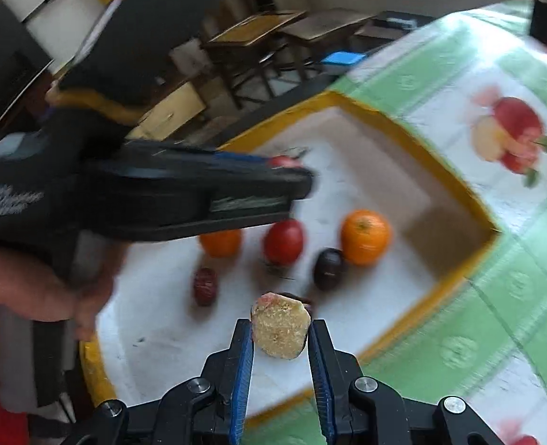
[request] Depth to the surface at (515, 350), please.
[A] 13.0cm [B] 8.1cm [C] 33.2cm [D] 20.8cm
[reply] [A] 13.0cm
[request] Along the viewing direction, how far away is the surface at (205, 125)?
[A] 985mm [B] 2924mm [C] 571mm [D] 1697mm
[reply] [D] 1697mm
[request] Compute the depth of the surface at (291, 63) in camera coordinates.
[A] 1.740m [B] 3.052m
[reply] [A] 1.740m
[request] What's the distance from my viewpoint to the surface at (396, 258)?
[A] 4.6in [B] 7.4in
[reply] [B] 7.4in
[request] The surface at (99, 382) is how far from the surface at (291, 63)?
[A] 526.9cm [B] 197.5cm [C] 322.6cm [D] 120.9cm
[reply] [B] 197.5cm
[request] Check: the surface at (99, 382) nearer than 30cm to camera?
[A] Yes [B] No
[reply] [A] Yes
